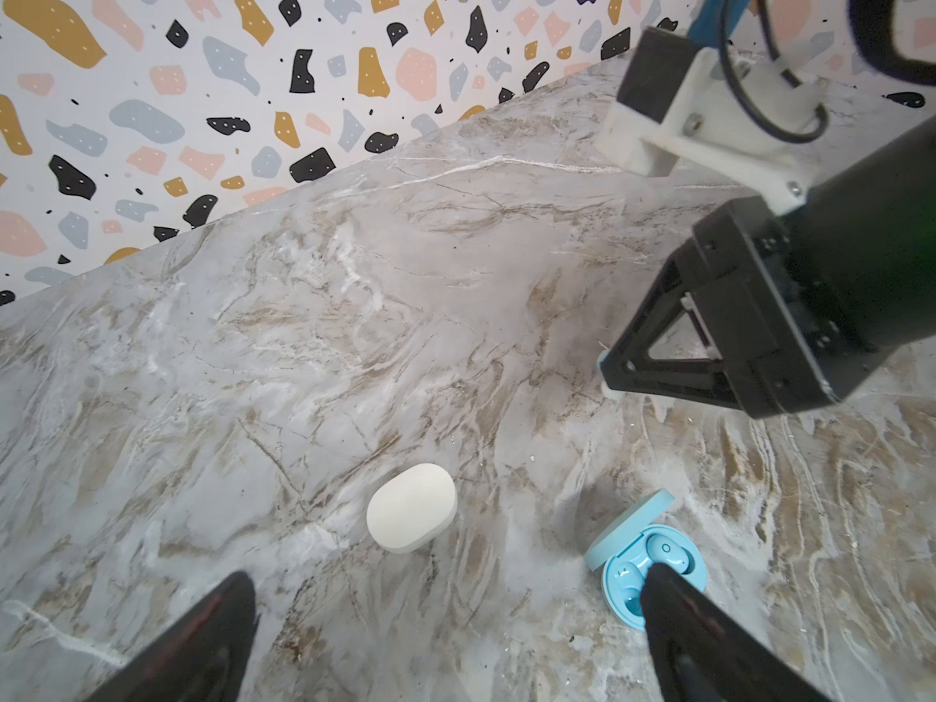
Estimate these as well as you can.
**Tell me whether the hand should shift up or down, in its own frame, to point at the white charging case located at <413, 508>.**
down

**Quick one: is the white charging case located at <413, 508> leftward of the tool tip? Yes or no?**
yes

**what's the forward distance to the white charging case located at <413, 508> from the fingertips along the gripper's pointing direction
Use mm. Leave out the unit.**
118

